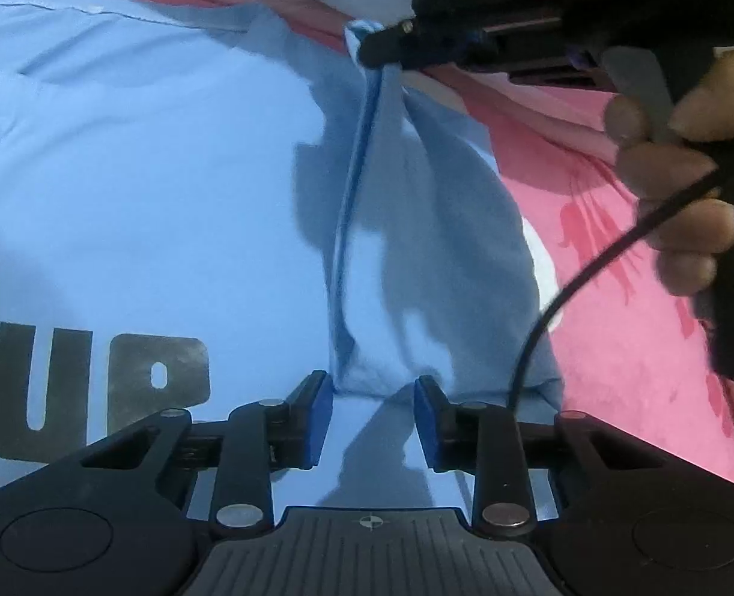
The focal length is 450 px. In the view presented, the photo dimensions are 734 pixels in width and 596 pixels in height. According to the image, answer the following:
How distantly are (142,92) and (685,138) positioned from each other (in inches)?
8.01

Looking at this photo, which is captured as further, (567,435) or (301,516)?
(567,435)

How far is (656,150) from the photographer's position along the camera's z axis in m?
0.103

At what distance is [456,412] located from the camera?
4.25 inches

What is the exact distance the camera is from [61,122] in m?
0.140

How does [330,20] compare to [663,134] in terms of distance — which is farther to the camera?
[330,20]

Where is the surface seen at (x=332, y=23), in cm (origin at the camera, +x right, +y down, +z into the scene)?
(-2.3, -17.2, 24.4)

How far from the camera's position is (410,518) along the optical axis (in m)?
0.062

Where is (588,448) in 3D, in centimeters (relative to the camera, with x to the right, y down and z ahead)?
(4.3, 3.0, 7.7)

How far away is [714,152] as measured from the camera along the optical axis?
0.089 meters

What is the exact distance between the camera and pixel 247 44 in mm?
199

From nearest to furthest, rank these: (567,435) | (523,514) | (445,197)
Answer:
(523,514) < (567,435) < (445,197)

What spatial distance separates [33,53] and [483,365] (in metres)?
0.252

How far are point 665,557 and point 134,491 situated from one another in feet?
0.265

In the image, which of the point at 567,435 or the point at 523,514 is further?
the point at 567,435

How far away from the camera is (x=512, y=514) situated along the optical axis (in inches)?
2.40

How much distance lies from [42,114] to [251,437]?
0.158m

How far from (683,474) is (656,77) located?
0.337 ft

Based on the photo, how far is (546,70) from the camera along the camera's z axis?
147 millimetres

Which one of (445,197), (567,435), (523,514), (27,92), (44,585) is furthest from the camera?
(445,197)

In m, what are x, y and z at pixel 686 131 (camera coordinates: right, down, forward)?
(0.083, -0.043, 0.090)

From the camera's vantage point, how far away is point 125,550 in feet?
0.159

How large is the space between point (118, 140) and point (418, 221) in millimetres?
132
